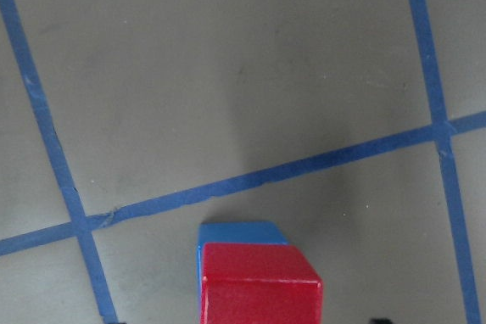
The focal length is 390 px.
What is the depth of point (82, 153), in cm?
24.5
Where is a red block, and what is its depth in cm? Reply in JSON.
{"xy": [260, 288], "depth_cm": 15.8}
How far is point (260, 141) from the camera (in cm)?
24.5
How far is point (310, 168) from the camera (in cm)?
24.8
